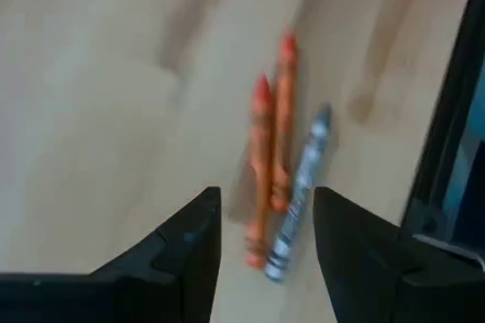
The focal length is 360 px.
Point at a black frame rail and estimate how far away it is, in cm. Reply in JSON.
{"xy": [456, 86], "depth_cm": 20.5}
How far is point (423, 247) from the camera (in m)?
0.068
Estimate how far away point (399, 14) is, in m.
0.198
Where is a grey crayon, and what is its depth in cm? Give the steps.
Location: (300, 190)
Opposite edges: (271, 279), (329, 105)
Apparent size = sqrt((329 - 271)**2 + (279 - 105)**2) = 183 px
True size ~ 9.1 cm
Depth = focal length * true size / apparent size = 360 * 9.1 / 183 = 17.9 cm
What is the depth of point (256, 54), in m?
0.179
